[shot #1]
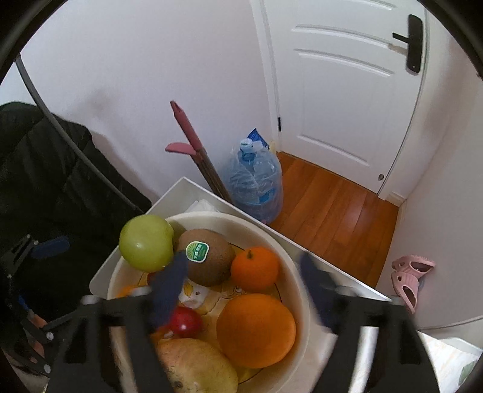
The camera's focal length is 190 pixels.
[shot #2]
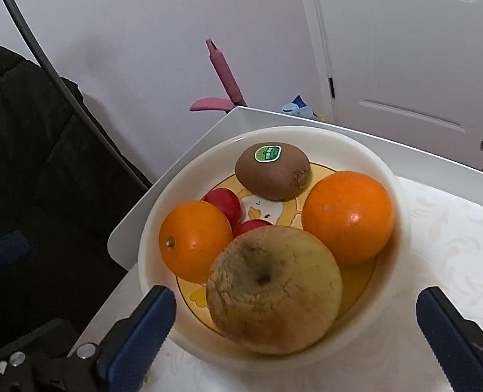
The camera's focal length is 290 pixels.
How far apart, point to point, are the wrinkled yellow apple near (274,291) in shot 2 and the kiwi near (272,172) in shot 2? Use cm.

10.8 cm

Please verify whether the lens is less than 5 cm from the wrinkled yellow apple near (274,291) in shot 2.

No

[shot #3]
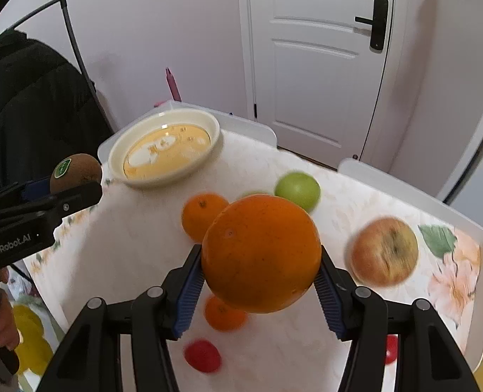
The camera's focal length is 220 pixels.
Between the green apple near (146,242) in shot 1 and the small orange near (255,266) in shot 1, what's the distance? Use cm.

9.0 cm

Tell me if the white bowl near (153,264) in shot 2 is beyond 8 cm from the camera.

Yes

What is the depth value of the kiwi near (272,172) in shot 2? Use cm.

21.1 cm

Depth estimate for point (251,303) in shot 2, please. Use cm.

12.4 cm

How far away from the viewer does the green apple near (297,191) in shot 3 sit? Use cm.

22.0 cm

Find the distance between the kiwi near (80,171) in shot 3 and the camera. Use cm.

13.0 cm

